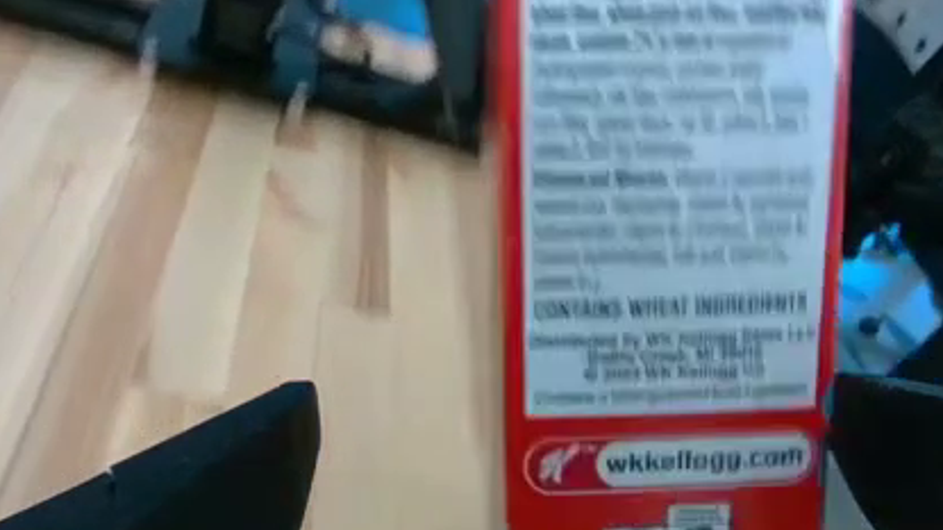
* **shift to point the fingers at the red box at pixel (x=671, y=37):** right 0.5 inches, up 2.1 inches
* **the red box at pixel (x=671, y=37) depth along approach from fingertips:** 0.6 inches
